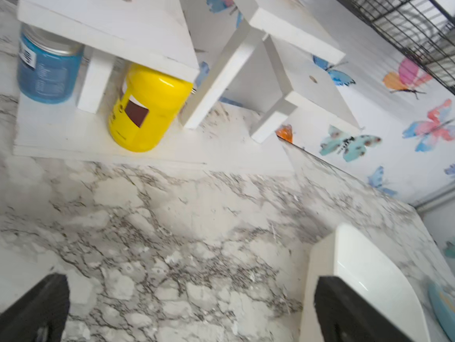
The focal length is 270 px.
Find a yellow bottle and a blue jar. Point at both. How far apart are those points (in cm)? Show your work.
Yellow bottle: at (154, 96), depth ≈ 27.5 cm
Blue jar: at (50, 53), depth ≈ 27.0 cm
Gap across the image ≈ 11.4 cm
Depth gap = 27.5 - 27.0 = 0.5 cm
Straight-line distance = √(gap across the image² + depth gap²) = √(11.4² + 0.5²) = 11.4 cm
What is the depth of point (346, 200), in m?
0.58
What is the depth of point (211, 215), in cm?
36.4
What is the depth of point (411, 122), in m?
0.60
